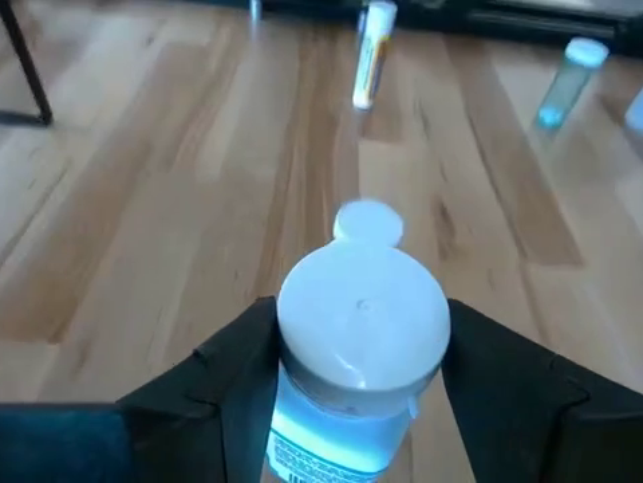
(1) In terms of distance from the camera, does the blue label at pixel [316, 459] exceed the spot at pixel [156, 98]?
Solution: No.
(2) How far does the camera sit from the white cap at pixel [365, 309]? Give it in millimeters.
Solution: 88 millimeters.
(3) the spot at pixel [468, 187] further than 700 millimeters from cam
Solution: No.
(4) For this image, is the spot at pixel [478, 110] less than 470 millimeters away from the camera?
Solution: Yes.
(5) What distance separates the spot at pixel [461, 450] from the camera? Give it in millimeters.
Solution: 173 millimeters.
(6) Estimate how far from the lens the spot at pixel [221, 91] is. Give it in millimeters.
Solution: 334 millimeters.
